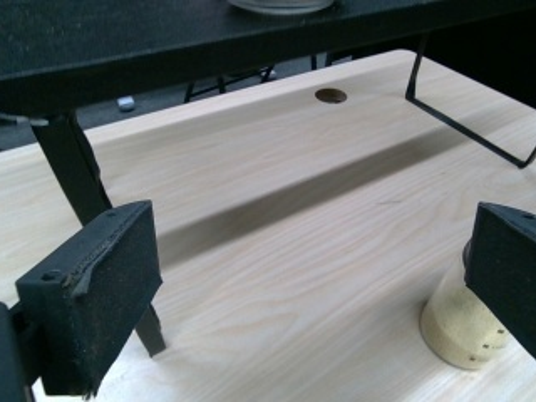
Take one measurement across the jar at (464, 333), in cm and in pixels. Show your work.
Actual size: about 6.8 cm
Endpoints: (441, 281), (480, 368)
Size in pixels = sqrt((480 - 441)^2 + (368 - 281)^2) = 95 px
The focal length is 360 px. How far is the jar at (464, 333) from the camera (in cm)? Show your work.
Depth = focal length * actual size / size in pixels = 360 * 6.8 / 95 = 25.8 cm
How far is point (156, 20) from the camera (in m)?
0.159
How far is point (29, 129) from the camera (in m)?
1.554
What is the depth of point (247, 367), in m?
0.266
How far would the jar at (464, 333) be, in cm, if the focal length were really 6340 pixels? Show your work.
Depth = focal length * actual size / size in pixels = 6340 * 6.8 / 95 = 453.8 cm
